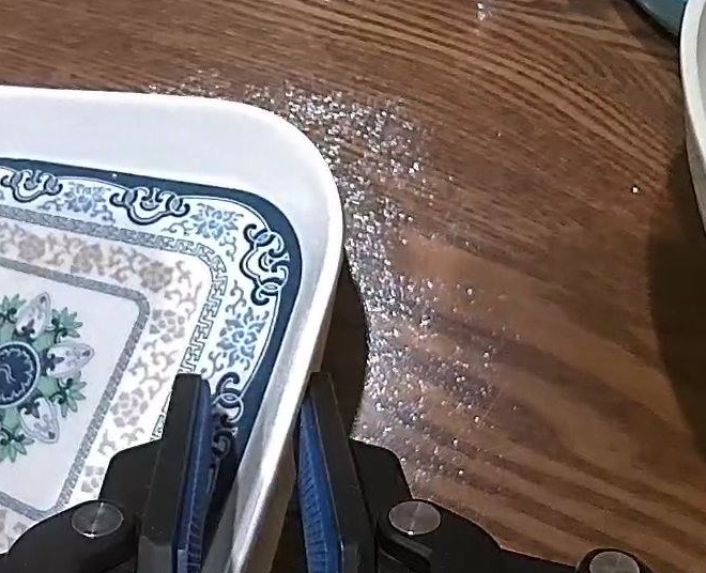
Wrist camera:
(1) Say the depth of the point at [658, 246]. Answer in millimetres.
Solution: The point at [658, 246] sits about 172mm away.
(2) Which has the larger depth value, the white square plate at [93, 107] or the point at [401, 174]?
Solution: That's the point at [401, 174].
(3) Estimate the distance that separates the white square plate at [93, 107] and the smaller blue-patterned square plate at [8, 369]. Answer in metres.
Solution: About 0.070m.
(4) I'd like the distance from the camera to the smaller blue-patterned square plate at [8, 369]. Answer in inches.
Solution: I'd say 5.6in.
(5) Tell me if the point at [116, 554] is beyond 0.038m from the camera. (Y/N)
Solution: Y
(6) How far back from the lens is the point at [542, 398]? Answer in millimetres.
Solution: 156mm from the camera.
